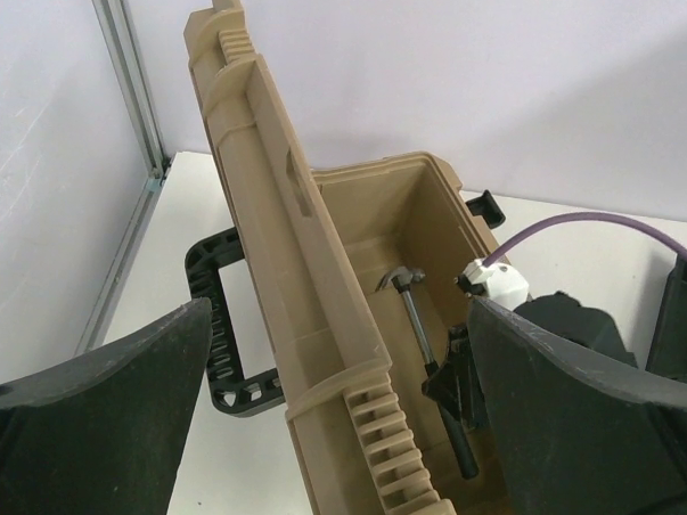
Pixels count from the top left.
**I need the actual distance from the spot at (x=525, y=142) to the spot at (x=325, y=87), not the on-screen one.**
33.1 centimetres

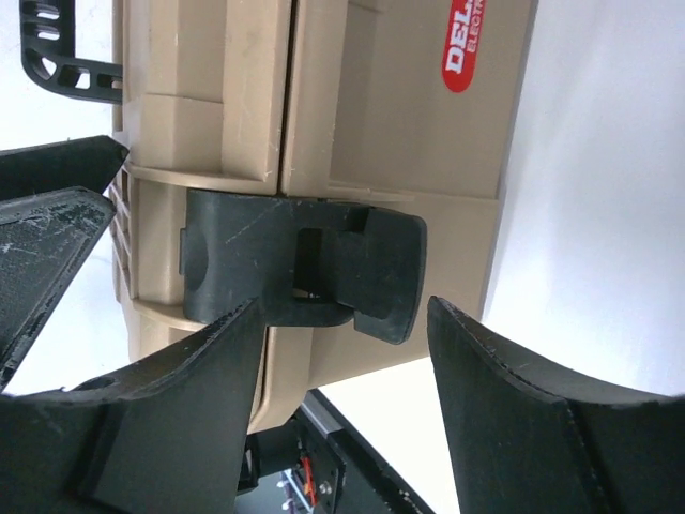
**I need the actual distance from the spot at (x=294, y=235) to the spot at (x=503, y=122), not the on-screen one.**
17.0 centimetres

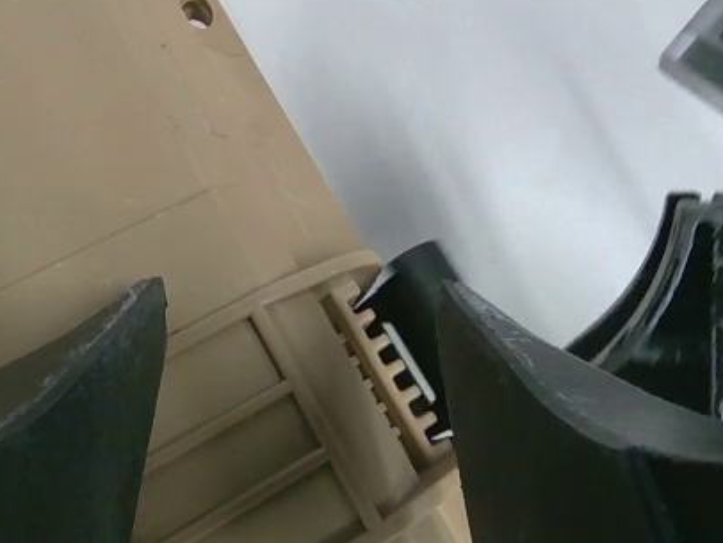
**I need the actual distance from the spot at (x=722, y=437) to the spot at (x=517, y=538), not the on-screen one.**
3.6 centimetres

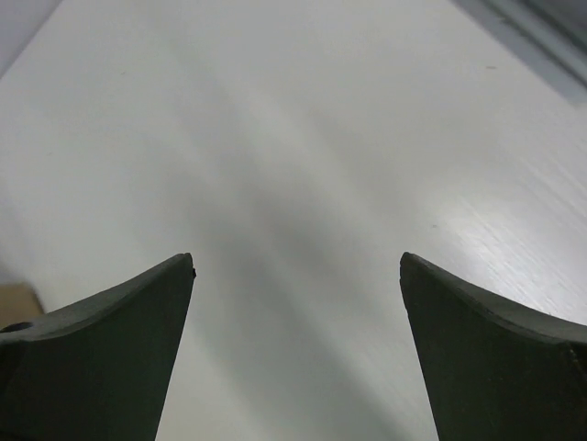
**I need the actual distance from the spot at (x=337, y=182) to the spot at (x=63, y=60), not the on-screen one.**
38.6 centimetres

